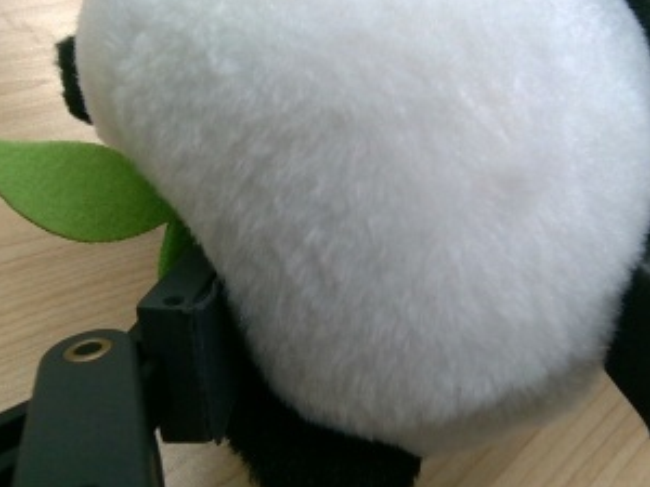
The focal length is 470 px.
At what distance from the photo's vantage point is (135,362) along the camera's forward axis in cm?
6.9

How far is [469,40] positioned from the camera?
7.3 cm

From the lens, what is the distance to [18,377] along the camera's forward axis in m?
0.129

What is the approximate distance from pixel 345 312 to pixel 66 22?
216 mm

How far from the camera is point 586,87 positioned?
77mm

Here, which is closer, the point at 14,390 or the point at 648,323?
the point at 648,323

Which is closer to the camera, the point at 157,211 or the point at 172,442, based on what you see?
the point at 172,442

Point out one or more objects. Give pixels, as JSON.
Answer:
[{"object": "green felt leaf", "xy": [59, 187]}]

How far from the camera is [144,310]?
71mm

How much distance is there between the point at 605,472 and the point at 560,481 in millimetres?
17

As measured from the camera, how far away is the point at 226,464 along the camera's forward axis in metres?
0.123

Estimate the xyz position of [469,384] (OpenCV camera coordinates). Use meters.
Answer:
(0.024, 0.023, 0.076)

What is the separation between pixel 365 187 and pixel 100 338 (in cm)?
4.6

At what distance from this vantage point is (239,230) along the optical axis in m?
0.079

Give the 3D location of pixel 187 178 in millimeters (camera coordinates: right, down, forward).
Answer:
(-23, -11, 81)

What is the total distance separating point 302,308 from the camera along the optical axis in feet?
0.259

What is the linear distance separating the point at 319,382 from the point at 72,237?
0.109 metres

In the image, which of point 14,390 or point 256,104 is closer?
point 256,104
